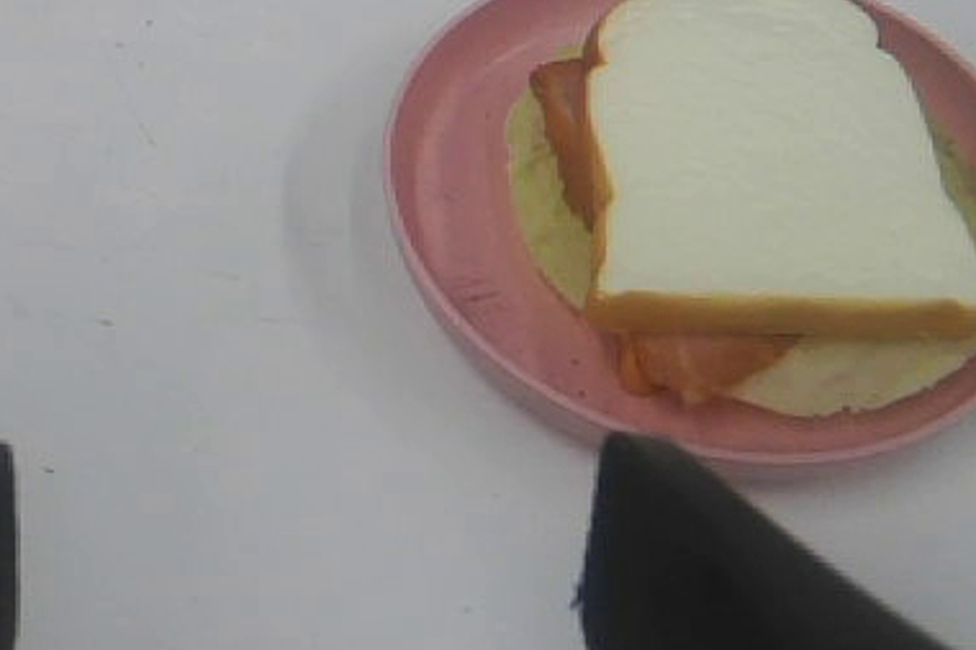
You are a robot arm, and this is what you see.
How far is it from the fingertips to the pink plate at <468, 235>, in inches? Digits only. 12.4
